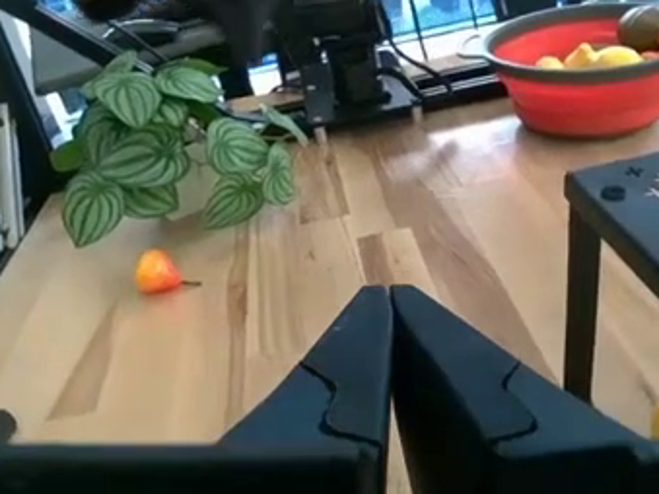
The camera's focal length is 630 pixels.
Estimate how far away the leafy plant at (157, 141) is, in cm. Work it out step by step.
Real size ≈ 21.3 cm
Edge pixels: (54, 156), (297, 123)
Size in the image = √((297 - 54)² + (156 - 123)²) = 245 px
Depth = focal length · real size / size in the image = 630 · 21.3 / 245 = 54.8 cm
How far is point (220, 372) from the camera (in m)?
0.401
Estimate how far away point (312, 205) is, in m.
0.568
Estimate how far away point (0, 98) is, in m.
0.649
